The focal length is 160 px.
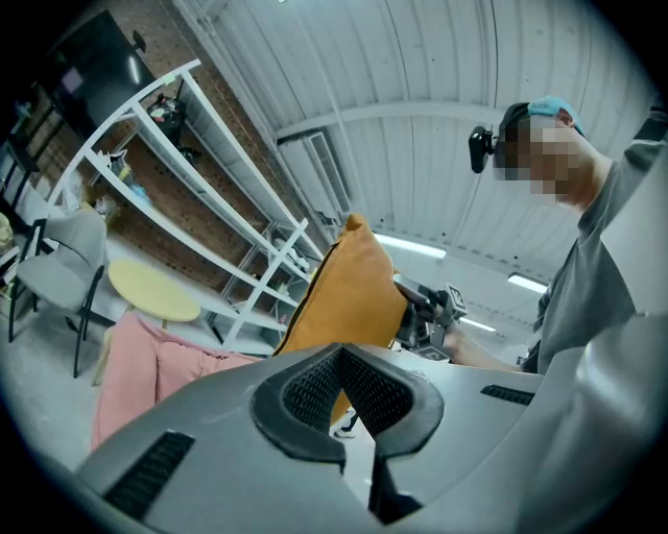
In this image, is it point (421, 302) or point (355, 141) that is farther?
point (355, 141)

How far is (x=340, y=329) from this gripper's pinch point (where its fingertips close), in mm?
96

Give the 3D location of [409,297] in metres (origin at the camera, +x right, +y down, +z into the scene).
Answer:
(0.137, 0.060, 0.286)

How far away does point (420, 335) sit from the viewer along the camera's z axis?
27.2 cm

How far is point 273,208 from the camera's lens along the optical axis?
1.86 meters

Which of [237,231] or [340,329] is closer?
[340,329]

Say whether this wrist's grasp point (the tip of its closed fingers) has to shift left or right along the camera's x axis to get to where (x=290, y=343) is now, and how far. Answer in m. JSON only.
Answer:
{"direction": "left", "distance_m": 0.068}

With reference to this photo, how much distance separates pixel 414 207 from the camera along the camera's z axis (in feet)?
6.78

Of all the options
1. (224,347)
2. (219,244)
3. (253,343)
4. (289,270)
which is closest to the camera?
(224,347)

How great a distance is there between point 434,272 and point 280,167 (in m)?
3.66

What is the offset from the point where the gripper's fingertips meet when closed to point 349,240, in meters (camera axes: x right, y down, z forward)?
(0.006, -0.090, 0.103)

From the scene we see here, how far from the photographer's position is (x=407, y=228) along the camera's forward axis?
99.74 inches

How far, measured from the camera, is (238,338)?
1.92 metres

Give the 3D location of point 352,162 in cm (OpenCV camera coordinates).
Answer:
(16.1, -124.5, 166.5)

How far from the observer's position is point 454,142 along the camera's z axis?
42.47 inches

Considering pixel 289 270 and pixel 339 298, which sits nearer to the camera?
pixel 339 298

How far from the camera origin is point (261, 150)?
1773 millimetres

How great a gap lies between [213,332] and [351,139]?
3110 mm

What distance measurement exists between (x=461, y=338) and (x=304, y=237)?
2.09 m

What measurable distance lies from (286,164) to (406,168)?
66.40 inches

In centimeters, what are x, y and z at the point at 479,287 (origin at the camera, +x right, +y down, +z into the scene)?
(302.2, 44.6, 269.7)

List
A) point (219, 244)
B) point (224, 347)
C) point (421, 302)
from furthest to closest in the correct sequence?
point (219, 244) → point (224, 347) → point (421, 302)

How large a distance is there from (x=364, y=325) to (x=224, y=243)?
2.26 metres

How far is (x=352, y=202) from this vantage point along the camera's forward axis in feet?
8.79

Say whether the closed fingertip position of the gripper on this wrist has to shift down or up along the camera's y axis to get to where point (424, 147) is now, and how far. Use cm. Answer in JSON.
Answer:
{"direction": "up", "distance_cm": 131.3}

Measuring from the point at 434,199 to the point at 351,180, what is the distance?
124.1 centimetres

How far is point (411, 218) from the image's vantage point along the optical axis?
229.6 centimetres
